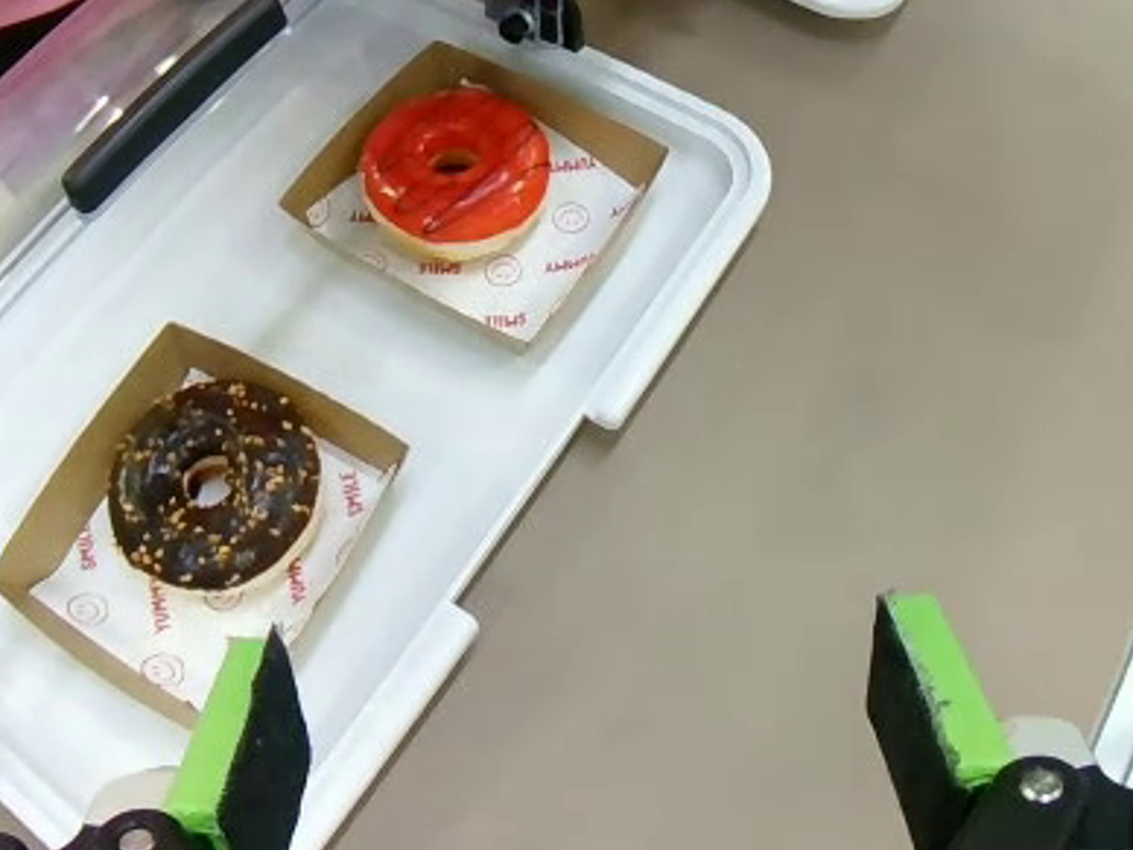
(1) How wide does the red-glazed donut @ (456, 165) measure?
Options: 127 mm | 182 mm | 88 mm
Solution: 88 mm
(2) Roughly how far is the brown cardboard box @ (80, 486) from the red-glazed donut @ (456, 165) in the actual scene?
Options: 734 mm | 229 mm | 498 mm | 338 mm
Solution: 229 mm
